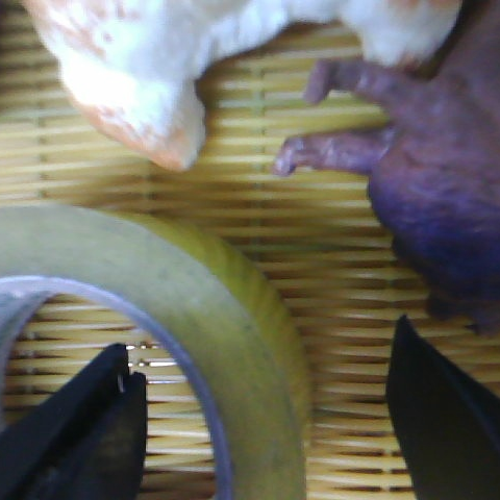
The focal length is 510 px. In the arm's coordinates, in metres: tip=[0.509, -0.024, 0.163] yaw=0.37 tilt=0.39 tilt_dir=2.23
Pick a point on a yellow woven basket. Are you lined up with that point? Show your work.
Yellow woven basket: at (308, 226)
Spot straight below the gripper: (266, 378)
Offset right in the picture ≈ 0.011 m
Offset up in the picture ≈ 0.036 m
Picture right, in the arm's axes = (cos(yaw), sin(yaw)) = (cos(0.37), sin(0.37)) = (0.932, 0.362)
Picture up, in the arm's axes = (-sin(yaw), cos(yaw)) = (-0.362, 0.932)
Move = offset right × picture right + offset up × picture up = 0.011 × (0.932, 0.362) + 0.036 × (-0.362, 0.932) = (-0.003, 0.038) m
New position = tip + move = (0.509, -0.024) + (-0.003, 0.038) = (0.506, 0.014) m
Length of the move = √((-0.003)² + 0.038²) = 0.038 m
Lined up (within 0.02 m)? 0.038 ≥ 0.02, so no
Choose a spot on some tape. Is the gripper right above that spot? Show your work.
Tape: at (183, 285)
Spot straight below the gripper: (266, 378)
Offset right in the picture ≈ -0.014 m
Offset up in the picture ≈ 0.023 m
Picture right, in the arm's axes = (cos(yaw), sin(yaw)) = (cos(0.37), sin(0.37)) = (0.932, 0.362)
Picture up, in the arm's axes = (-sin(yaw), cos(yaw)) = (-0.362, 0.932)
Move = offset right × picture right + offset up × picture up = -0.014 × (0.932, 0.362) + 0.023 × (-0.362, 0.932) = (-0.021, 0.016) m
New position = tip + move = (0.509, -0.024) + (-0.021, 0.016) = (0.488, -0.008) m
Length of the move = √((-0.021)² + 0.016²) = 0.026 m
Lined up (within 0.02 m)? 0.026 ≥ 0.02, so no
